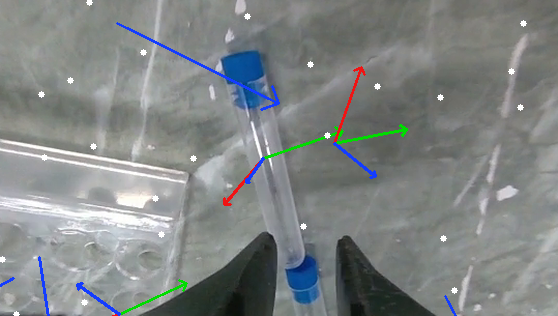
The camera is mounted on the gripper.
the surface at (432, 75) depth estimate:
160 mm
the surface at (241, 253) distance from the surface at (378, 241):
83 mm
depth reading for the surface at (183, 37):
152 mm
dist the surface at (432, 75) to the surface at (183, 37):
87 mm
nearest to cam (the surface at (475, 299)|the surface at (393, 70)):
The surface at (393, 70)
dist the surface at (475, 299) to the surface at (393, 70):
116 mm
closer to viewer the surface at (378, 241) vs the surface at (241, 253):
The surface at (241, 253)
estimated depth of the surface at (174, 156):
166 mm
